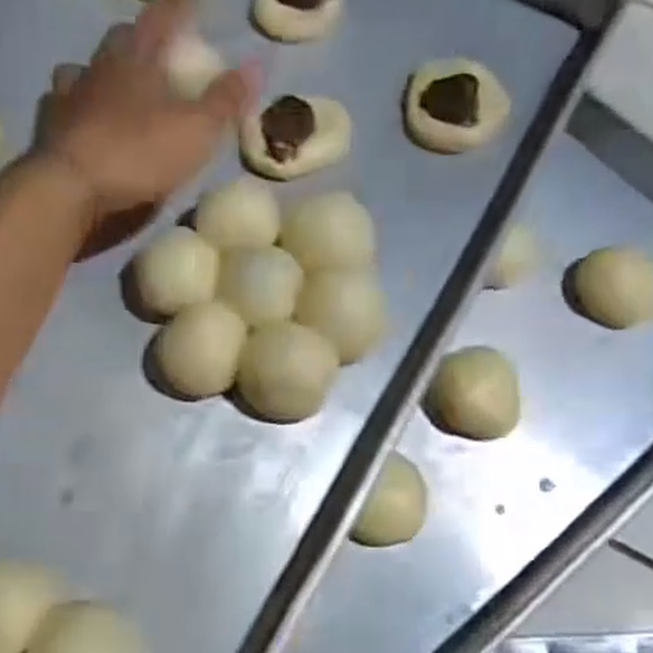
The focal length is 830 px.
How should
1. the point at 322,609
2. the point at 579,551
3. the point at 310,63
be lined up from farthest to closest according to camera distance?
the point at 310,63
the point at 322,609
the point at 579,551

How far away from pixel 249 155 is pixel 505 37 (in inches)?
6.73

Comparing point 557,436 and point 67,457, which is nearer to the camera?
point 67,457

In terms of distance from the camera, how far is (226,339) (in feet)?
1.221

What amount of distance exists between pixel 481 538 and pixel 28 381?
0.766 feet

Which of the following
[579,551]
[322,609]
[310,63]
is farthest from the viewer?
[310,63]

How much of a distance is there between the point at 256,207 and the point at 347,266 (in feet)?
0.174

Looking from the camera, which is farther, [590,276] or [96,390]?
[590,276]

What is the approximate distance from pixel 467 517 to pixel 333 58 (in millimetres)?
263

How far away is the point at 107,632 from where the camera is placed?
0.329 metres

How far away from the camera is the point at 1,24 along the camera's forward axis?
19.28 inches

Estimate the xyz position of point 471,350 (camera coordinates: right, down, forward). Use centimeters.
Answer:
(7.1, 1.1, 41.9)

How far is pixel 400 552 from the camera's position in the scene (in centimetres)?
42.6

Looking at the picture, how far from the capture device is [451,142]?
1.454 feet

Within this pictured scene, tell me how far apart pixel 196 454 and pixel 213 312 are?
6.6 cm

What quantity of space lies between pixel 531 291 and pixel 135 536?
0.238 meters

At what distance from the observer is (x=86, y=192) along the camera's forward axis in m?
0.320

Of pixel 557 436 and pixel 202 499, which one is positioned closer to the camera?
pixel 202 499

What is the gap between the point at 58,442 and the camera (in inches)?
14.76

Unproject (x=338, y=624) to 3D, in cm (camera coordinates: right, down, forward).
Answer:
(0.5, 14.3, 41.1)

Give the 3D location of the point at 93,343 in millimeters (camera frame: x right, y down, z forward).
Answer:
(-112, 8, 393)

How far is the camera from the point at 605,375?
43.2 cm

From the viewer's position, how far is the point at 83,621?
1.080ft
